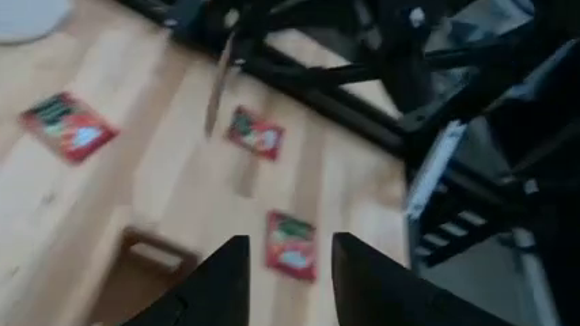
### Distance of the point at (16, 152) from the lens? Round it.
about 39 cm

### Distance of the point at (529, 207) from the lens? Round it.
about 78 cm

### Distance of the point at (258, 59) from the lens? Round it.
about 65 cm

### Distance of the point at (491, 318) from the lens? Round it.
about 7 cm

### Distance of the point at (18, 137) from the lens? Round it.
about 40 cm

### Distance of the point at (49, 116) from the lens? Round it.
about 43 cm

